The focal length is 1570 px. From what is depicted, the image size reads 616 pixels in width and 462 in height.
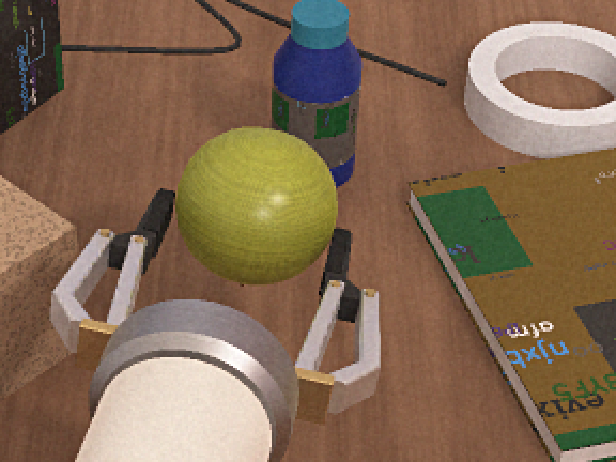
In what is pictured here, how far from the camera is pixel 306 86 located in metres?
0.83

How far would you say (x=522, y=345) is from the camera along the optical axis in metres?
0.77

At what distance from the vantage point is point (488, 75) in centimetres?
92.3

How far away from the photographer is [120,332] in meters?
0.59

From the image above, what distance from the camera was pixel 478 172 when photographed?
2.847 feet

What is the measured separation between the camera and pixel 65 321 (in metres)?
0.62

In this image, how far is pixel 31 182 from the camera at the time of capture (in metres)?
0.87
